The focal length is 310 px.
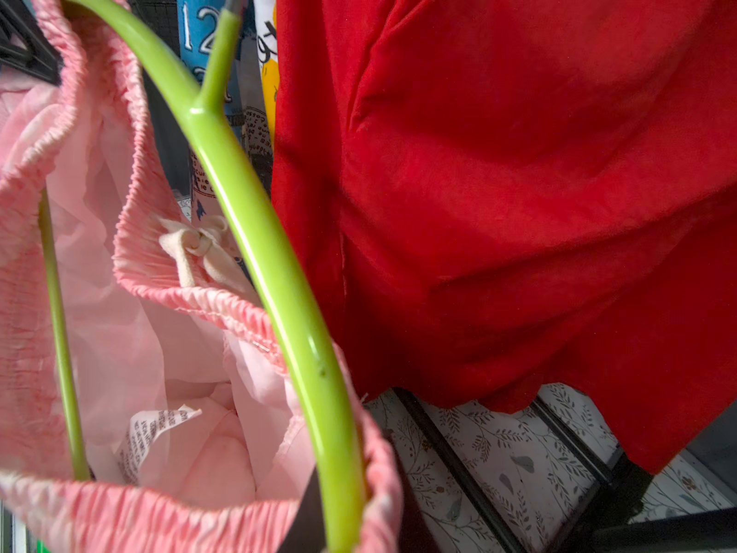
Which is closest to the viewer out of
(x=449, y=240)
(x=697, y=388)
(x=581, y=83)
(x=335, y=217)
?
(x=581, y=83)

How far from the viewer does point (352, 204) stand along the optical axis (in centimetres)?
20.3

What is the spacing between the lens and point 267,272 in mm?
64

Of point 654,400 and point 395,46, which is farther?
point 654,400

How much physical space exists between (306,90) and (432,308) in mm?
167

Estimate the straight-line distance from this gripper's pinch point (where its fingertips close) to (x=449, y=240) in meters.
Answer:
0.130

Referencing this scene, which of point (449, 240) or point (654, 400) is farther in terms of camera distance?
point (654, 400)

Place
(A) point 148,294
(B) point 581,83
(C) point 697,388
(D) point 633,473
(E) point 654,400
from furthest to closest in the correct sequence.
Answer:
1. (D) point 633,473
2. (E) point 654,400
3. (C) point 697,388
4. (B) point 581,83
5. (A) point 148,294

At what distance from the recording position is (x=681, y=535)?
10.29 inches

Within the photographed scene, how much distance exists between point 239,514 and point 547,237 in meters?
0.196

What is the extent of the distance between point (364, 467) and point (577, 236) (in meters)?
0.188

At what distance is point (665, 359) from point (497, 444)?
219 millimetres

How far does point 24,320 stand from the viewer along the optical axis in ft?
0.446

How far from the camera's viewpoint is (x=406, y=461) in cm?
39.7

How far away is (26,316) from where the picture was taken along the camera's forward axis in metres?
0.136

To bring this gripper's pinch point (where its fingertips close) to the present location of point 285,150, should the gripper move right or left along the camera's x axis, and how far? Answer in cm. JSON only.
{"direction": "left", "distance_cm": 4.6}

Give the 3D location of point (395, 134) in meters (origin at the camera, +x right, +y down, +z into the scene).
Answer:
(0.013, -0.067, 0.156)

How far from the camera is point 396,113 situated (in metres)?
0.147

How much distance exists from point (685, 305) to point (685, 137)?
0.169 m

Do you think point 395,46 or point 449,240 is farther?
point 449,240

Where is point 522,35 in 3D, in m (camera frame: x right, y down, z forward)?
(0.063, -0.092, 0.126)

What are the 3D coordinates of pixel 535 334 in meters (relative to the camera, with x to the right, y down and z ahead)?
(0.155, 0.050, 0.291)

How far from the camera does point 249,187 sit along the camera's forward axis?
0.068 metres

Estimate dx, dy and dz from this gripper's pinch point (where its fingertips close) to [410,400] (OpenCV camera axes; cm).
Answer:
(5.8, 11.0, 33.6)

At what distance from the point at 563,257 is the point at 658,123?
8.7cm

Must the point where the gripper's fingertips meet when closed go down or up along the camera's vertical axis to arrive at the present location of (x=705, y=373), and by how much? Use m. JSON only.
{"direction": "down", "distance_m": 0.030}

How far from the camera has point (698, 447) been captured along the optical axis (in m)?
0.470
